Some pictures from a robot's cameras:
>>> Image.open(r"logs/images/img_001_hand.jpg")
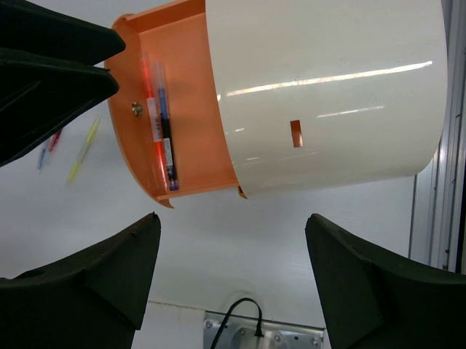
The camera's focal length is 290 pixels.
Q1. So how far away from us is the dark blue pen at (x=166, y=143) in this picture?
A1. Its depth is about 12.2 in.

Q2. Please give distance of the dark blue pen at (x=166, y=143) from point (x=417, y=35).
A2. Estimated: 9.4 in.

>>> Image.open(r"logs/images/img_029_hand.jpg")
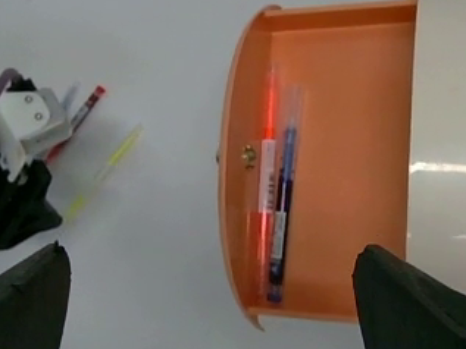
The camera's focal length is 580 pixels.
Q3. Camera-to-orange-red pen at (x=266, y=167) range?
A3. Depth: 14.9 in.

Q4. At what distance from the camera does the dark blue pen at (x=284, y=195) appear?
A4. 14.6 in, roughly.

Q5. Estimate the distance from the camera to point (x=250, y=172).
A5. Around 14.3 in.

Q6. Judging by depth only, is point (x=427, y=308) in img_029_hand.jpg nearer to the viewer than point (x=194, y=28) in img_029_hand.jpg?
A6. Yes

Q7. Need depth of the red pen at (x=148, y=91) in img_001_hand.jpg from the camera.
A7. I'd say 12.3 in.

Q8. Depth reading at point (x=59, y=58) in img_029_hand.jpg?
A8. The depth is 26.5 in.

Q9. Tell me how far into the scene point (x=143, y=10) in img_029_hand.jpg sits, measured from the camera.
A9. Looks like 25.2 in.

